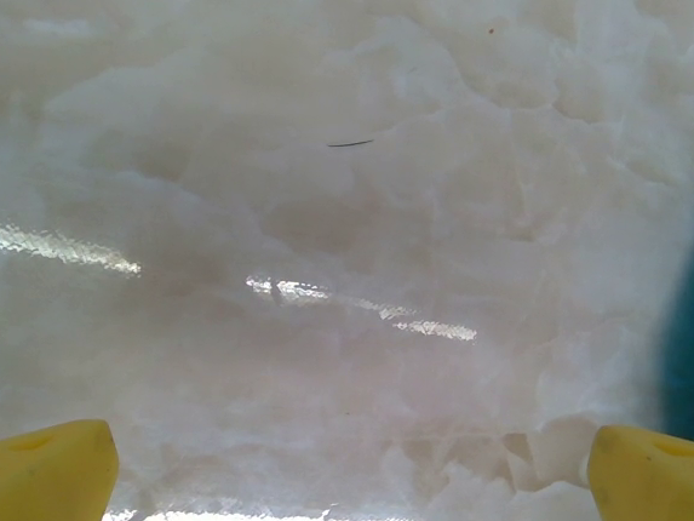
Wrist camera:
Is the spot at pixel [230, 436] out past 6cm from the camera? yes
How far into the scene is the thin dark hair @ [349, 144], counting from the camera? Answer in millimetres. The depth is 135mm.
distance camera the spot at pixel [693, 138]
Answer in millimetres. About 175mm.
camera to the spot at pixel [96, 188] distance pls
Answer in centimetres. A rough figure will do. The spot at pixel [96, 188] sits about 12cm away.
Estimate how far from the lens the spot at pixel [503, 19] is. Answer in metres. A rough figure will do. Roughly 0.15m.
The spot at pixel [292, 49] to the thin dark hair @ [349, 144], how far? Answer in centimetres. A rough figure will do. Roughly 3cm.
